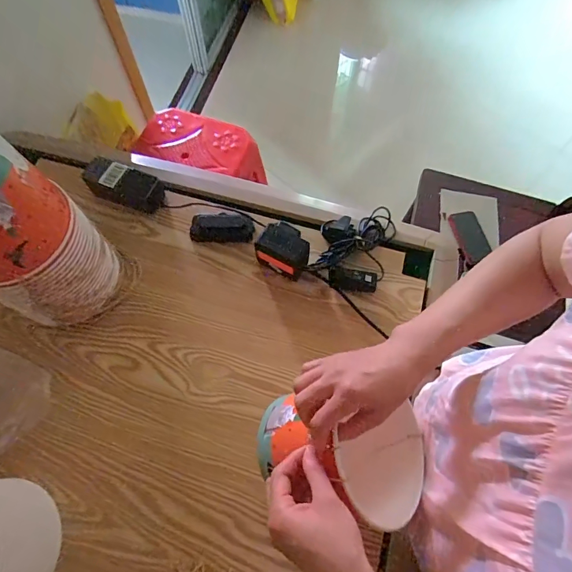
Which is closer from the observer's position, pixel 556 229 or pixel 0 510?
pixel 556 229

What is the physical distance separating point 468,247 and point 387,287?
517 millimetres

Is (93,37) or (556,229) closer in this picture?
(556,229)

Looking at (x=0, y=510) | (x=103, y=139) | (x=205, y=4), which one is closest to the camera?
(x=0, y=510)

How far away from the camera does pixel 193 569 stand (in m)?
0.48

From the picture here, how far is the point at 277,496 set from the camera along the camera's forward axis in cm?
33.7

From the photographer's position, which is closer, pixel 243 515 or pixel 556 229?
pixel 556 229

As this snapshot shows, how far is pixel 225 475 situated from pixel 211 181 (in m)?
0.51

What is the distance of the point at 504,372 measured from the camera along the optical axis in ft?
1.09

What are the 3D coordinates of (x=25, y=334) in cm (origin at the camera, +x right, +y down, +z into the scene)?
(-39.7, 7.4, 59.2)

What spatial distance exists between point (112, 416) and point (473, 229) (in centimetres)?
97.2

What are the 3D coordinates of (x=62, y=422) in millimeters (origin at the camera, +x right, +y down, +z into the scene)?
(-317, 193, 551)

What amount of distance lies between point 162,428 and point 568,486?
1.568ft

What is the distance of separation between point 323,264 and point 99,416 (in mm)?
405

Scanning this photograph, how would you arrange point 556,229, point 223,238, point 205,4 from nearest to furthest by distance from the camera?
1. point 556,229
2. point 223,238
3. point 205,4

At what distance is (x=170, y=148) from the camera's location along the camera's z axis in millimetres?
1002

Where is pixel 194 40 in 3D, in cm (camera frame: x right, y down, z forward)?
(-46.0, -123.1, 194.9)

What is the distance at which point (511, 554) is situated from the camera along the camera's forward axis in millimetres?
269

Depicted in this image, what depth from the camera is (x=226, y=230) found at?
0.68 meters

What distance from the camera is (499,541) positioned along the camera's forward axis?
28.4 cm

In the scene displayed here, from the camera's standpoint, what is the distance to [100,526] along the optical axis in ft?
1.66

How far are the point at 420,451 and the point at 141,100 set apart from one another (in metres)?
1.46

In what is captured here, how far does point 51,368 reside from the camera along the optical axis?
0.58 m
